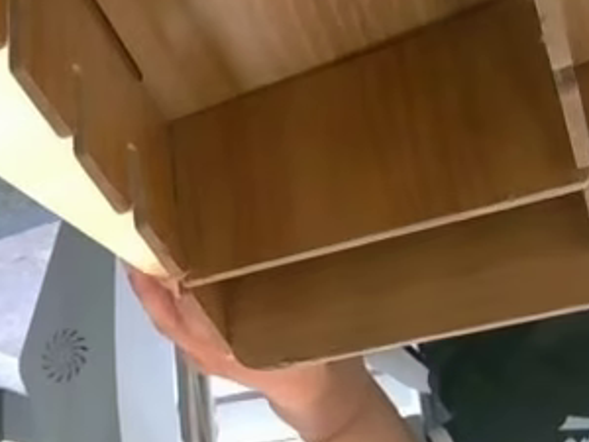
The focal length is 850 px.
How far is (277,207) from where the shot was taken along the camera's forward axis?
20.9 cm

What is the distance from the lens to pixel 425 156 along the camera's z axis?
0.200 metres

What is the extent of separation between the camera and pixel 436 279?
21.4 cm

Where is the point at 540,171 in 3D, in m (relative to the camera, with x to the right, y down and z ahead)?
(0.048, -0.009, 0.189)

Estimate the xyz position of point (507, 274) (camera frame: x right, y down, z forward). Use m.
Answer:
(0.047, 0.013, 0.209)

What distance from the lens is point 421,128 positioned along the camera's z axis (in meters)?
0.204

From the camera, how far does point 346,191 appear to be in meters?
0.204

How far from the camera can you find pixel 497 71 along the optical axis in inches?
8.00

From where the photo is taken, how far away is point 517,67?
7.95 inches

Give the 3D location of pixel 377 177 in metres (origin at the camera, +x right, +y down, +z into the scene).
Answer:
(0.017, -0.009, 0.202)

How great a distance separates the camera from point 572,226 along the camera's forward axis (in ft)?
0.684

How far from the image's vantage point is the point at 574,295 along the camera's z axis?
0.667 ft
